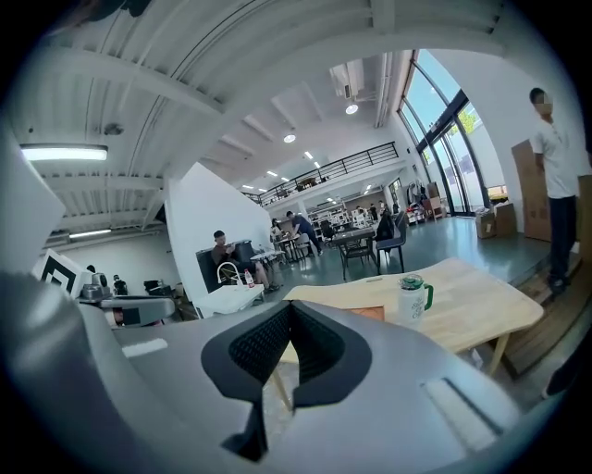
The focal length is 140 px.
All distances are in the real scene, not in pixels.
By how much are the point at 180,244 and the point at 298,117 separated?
20.887 feet

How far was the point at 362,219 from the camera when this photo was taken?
4.307 meters

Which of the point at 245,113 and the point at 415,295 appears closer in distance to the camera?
the point at 415,295

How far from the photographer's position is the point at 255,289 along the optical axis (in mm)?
1275

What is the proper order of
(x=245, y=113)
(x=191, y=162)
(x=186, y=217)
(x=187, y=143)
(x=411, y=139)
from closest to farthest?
(x=245, y=113)
(x=187, y=143)
(x=191, y=162)
(x=186, y=217)
(x=411, y=139)

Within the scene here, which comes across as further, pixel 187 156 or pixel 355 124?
pixel 355 124

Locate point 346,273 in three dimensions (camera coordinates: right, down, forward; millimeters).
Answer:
(873, 678, 2211)

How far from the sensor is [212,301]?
1.191 m

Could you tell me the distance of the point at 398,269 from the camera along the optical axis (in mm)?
1667

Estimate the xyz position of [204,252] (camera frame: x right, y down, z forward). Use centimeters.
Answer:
(-162.2, 34.9, 228.3)

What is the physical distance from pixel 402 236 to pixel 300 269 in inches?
90.13

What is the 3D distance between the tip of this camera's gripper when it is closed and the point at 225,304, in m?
1.282

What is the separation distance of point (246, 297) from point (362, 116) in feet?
24.688

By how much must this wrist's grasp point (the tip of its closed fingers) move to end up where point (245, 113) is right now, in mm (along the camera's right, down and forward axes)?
(-502, -1308, 1052)

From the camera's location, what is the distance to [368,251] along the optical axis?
1.890 meters

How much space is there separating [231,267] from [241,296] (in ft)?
3.585

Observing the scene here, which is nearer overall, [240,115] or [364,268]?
[240,115]

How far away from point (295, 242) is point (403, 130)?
5.627m

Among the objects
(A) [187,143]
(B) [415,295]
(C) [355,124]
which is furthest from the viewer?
(C) [355,124]

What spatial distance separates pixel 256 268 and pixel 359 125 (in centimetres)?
702.7

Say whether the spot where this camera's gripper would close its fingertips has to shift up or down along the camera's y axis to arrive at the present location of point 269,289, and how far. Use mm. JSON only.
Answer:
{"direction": "down", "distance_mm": 925}

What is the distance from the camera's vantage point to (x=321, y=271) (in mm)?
2697

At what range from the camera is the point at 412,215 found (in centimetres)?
379.5

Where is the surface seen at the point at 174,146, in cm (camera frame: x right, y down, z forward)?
(-169.5, -122.3, 142.5)

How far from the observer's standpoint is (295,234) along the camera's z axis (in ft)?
13.137

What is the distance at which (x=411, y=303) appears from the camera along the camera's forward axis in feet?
1.147

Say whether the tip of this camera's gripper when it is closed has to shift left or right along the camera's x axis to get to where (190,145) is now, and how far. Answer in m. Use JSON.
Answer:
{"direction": "left", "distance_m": 1.383}
